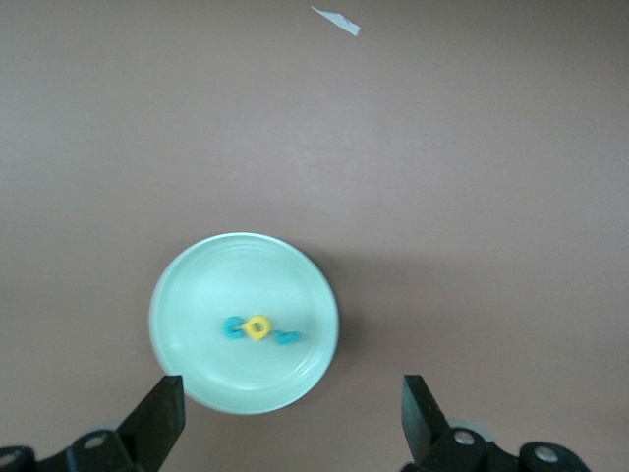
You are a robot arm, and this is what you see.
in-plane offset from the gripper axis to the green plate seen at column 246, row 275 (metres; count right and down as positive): -0.07, 0.00
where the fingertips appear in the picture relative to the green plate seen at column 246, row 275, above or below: below
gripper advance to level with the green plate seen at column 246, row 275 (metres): 0.25
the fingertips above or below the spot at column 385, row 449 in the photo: above
